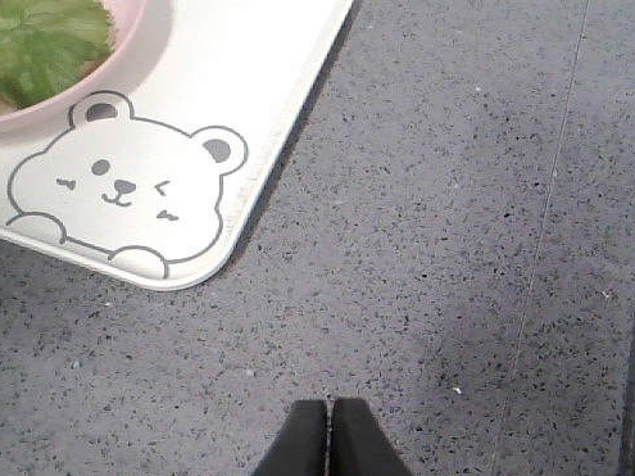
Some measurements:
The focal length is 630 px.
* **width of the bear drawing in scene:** 0.106m
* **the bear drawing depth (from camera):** 0.338m
